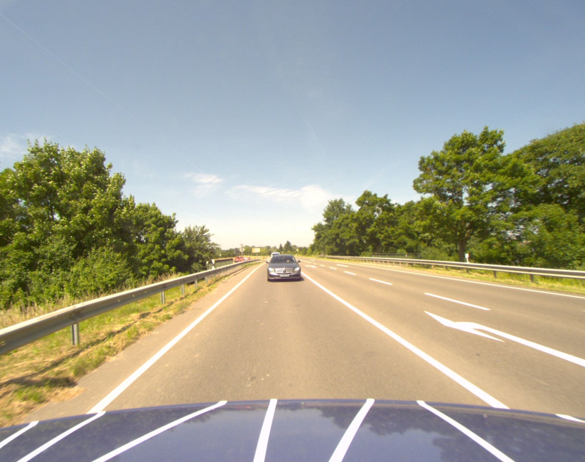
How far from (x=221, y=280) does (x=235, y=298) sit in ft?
21.0

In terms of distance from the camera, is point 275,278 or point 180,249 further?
point 180,249

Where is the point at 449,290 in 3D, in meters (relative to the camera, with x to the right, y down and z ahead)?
(6.17, 2.40, 11.71)

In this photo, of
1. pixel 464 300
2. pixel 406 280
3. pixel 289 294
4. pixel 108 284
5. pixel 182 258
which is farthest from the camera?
pixel 182 258

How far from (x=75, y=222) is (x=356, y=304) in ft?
44.0

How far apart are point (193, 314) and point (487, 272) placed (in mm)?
17354

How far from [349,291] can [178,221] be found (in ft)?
80.9

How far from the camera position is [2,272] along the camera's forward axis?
11.0 metres

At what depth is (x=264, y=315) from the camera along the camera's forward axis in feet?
24.9

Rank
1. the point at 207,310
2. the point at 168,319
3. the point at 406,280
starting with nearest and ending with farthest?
1. the point at 168,319
2. the point at 207,310
3. the point at 406,280

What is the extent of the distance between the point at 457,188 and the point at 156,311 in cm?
2403

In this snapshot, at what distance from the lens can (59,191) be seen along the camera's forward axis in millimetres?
13776

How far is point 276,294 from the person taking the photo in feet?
38.0

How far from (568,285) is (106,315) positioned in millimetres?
17131

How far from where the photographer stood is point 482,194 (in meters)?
21.1

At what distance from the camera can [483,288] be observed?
1204 centimetres

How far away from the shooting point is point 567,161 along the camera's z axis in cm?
2031

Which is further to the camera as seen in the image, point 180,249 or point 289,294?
point 180,249

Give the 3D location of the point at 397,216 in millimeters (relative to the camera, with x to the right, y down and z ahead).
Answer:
(13500, -1690, 38732)

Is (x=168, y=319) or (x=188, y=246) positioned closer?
(x=168, y=319)

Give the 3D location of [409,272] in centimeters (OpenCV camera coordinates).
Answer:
(796, 296, 2026)

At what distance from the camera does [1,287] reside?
10.1 metres

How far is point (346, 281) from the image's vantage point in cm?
1547
